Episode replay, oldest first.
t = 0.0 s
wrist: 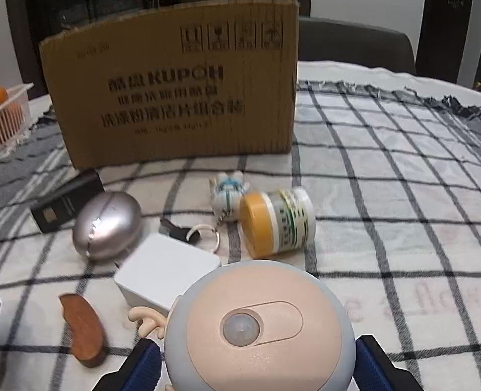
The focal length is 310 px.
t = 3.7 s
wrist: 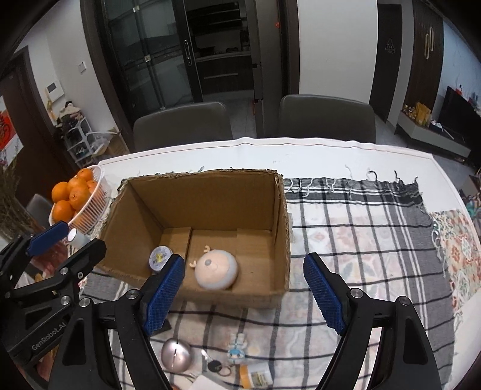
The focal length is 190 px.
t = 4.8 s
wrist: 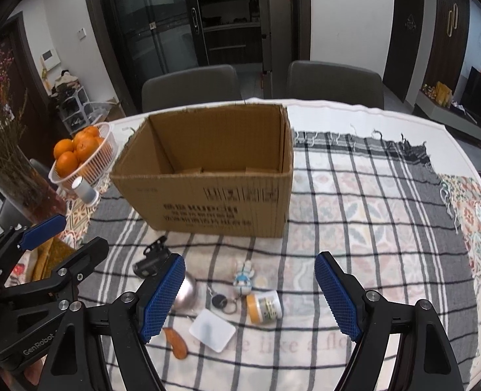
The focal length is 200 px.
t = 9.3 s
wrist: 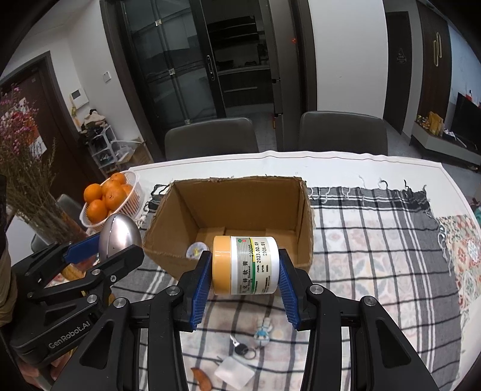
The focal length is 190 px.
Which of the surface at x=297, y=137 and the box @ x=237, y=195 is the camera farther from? Ranking the surface at x=297, y=137 and the box @ x=237, y=195 by depth, the farther comes out as the surface at x=297, y=137.
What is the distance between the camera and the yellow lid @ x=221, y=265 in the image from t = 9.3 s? The yellow lid @ x=221, y=265 in the image from t = 9.3 s sits 102 millimeters from the camera.
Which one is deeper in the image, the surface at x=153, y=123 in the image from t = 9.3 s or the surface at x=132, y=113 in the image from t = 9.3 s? Ranking the surface at x=132, y=113 in the image from t = 9.3 s and the surface at x=153, y=123 in the image from t = 9.3 s by depth, the farther comes out as the surface at x=153, y=123 in the image from t = 9.3 s.
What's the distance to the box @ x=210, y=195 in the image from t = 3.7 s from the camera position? The box @ x=210, y=195 in the image from t = 3.7 s is at a depth of 267 millimeters.
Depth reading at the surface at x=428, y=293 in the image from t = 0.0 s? The surface at x=428, y=293 in the image from t = 0.0 s sits 168 millimeters from the camera.
